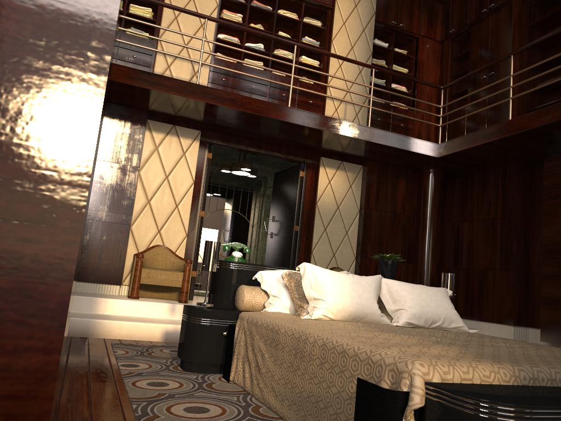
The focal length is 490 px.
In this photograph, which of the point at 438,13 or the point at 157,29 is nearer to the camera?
the point at 157,29

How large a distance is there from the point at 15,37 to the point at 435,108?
674cm

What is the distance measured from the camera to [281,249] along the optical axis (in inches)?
241

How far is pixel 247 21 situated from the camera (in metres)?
5.90

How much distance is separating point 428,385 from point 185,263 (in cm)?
368

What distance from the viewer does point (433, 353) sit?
150cm

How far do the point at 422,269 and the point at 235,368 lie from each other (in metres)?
3.78

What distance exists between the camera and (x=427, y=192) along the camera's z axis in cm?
598

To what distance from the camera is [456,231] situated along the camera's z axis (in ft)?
20.8

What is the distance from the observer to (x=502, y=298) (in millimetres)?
5493

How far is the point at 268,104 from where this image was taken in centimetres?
494

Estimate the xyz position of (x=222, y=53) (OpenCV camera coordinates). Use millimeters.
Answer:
(-721, -1933, 6003)

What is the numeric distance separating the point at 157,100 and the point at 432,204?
135 inches

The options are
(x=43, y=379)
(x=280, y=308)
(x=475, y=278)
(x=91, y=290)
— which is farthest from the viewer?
(x=475, y=278)

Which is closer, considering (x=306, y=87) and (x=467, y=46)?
(x=306, y=87)

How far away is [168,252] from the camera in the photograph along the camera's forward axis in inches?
197

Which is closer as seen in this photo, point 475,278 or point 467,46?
point 475,278

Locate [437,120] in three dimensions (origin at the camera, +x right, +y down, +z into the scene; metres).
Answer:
(2.19, -1.25, 6.77)

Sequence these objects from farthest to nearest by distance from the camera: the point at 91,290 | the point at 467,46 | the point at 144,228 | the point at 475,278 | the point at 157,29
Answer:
1. the point at 467,46
2. the point at 475,278
3. the point at 157,29
4. the point at 144,228
5. the point at 91,290

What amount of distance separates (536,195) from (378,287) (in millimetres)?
3756

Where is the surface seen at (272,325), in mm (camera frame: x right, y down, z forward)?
(-37, 538, 2277)

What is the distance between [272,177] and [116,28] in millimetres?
6724

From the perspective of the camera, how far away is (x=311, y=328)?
2.00 meters
